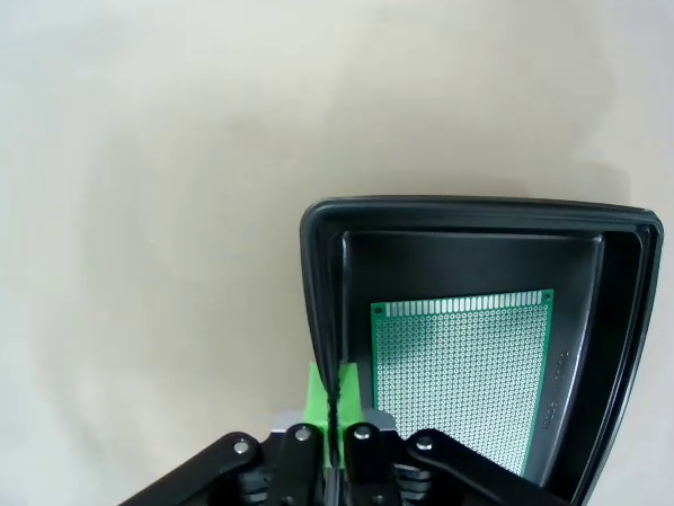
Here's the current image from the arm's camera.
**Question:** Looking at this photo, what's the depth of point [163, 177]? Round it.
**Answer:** Estimated at 15 centimetres.

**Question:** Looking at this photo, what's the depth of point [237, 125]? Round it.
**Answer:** Estimated at 14 centimetres.

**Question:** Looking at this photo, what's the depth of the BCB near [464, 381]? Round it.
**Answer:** Estimated at 16 centimetres.

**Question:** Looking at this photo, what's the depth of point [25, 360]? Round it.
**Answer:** Estimated at 17 centimetres.

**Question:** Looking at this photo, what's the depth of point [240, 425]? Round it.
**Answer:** Estimated at 17 centimetres.

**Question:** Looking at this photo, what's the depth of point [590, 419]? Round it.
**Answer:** Estimated at 15 centimetres.

